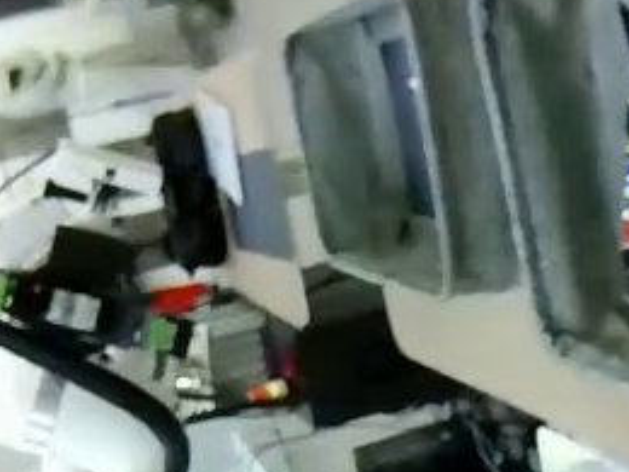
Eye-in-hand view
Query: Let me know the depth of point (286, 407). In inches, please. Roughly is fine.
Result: Approximately 79in.
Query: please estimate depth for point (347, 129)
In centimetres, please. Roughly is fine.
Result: Approximately 83cm.
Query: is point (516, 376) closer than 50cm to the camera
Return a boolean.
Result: False
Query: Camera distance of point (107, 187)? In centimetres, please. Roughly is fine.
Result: Approximately 67cm.
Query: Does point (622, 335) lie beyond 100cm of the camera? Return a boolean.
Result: False
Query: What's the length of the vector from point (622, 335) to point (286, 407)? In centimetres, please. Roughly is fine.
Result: Approximately 157cm.
